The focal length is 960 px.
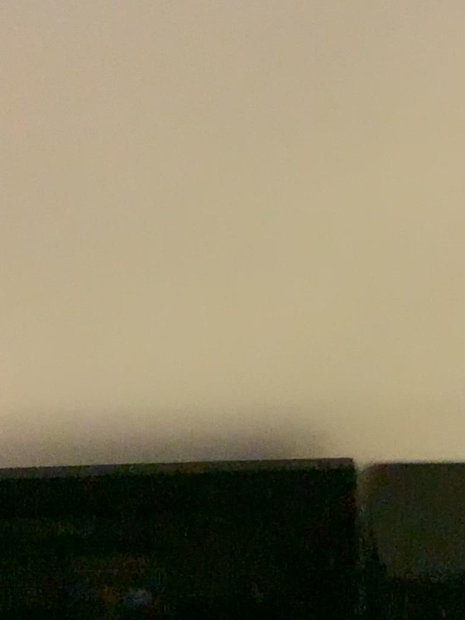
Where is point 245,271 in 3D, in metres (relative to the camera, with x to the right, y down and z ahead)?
(0.02, -0.04, 1.07)

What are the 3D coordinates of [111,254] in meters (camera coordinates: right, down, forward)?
(-0.13, -0.06, 1.08)

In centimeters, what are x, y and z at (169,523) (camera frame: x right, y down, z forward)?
(-7, 24, 110)

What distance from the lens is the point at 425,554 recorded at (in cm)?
114

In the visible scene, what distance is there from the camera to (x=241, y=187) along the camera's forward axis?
103 cm

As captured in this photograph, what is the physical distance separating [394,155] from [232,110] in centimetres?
18

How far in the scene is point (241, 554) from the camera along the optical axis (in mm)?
1092

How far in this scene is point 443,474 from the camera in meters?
1.14

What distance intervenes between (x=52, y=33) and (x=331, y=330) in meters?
0.44

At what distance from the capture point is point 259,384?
1.13 meters

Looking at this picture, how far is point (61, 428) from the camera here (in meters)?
1.18

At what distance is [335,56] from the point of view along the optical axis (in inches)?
38.1

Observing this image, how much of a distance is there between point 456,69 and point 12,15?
0.45m

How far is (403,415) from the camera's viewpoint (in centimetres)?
113

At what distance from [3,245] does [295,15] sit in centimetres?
41

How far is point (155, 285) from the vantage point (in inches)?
43.0
